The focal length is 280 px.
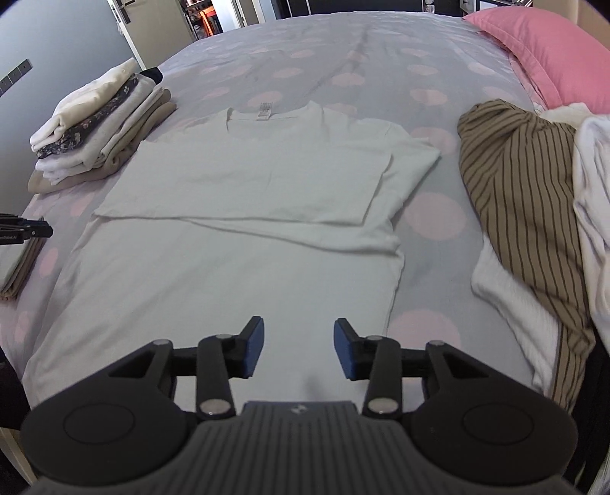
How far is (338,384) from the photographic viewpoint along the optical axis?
0.224 meters

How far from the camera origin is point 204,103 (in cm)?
58.6

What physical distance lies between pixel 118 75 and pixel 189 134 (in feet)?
0.923

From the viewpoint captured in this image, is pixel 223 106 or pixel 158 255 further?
pixel 223 106

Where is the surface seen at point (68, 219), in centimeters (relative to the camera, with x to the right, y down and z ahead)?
(-51.3, -8.5, 47.2)

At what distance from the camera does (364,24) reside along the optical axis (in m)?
0.795

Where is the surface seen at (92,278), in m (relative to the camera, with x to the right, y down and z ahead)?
(-0.315, 0.031, 0.346)

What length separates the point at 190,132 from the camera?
50.7 centimetres

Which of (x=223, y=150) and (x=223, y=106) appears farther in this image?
(x=223, y=106)

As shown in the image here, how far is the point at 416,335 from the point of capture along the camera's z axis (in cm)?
23.1

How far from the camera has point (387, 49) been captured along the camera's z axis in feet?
1.961

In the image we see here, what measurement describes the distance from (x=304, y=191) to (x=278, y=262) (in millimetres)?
103

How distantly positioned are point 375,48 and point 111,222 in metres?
0.762

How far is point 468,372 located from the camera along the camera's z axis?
0.072 m

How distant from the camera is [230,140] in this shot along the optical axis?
45.4 centimetres

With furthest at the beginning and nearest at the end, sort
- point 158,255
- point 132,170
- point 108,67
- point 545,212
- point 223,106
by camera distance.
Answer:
point 108,67, point 223,106, point 132,170, point 158,255, point 545,212

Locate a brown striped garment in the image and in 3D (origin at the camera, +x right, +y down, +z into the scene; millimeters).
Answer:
(526,213), at (231, -45, 225)

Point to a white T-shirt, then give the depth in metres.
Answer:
(244, 198), 0.362 metres

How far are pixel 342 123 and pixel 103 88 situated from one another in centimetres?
53.5
